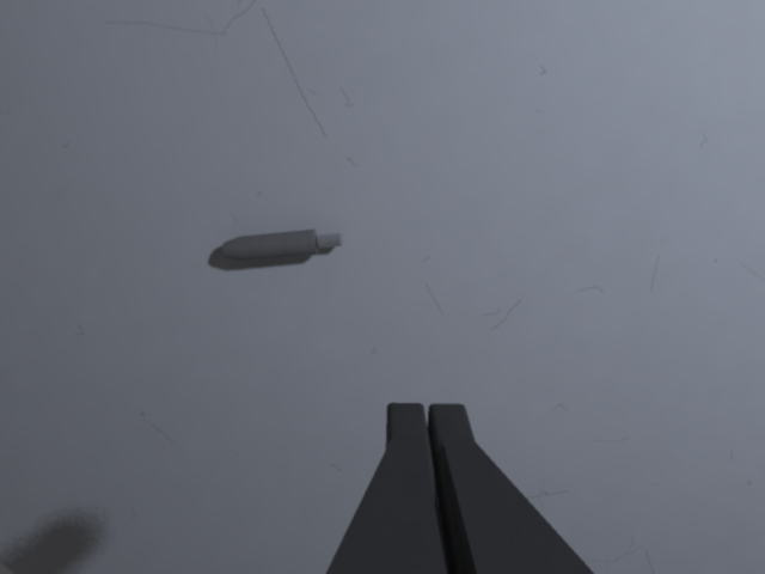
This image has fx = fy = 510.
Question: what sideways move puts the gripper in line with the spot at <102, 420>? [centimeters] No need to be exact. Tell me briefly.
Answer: From here, 14 cm left.

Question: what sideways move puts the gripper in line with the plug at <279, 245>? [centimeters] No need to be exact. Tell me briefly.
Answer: From here, 5 cm left.

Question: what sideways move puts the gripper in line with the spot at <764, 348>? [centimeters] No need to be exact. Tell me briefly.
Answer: From here, 17 cm right.

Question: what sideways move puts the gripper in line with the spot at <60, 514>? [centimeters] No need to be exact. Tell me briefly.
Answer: From here, 17 cm left.

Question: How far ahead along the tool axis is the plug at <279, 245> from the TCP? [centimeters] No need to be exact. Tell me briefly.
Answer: The plug at <279, 245>: 12 cm.

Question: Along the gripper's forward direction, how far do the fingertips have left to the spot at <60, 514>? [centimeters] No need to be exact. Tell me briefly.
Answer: 13 cm forward.

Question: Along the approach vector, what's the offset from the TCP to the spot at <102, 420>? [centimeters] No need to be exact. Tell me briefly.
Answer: Something like 13 cm.

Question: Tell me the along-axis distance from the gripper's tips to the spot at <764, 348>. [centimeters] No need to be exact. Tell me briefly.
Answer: 13 cm in the pointing direction.

